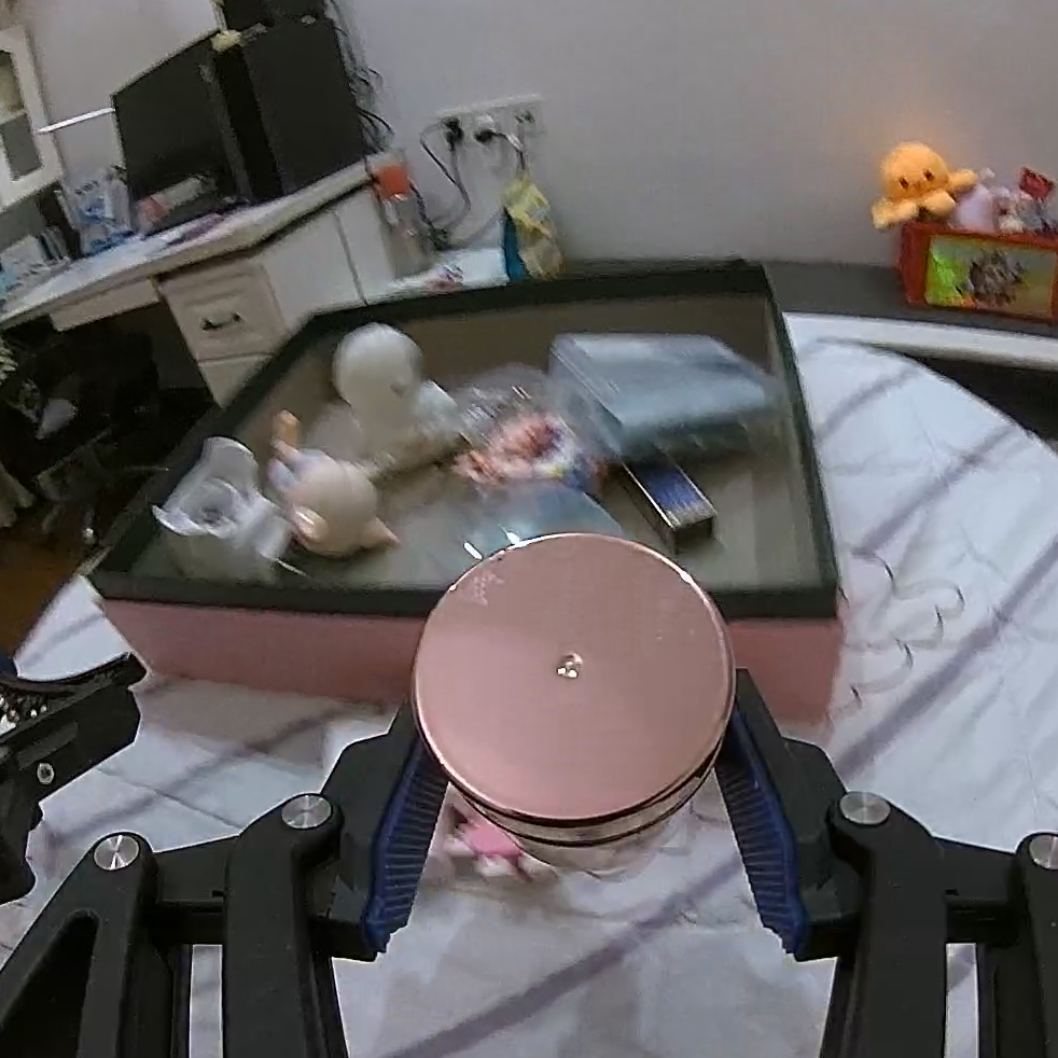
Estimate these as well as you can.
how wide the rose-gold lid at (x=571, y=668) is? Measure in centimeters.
approximately 4.5 centimeters

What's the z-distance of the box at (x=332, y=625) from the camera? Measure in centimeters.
approximately 19.8 centimeters

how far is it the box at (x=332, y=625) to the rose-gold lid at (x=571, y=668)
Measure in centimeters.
approximately 13.1 centimeters

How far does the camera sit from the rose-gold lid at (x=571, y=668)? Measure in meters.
approximately 0.091 meters

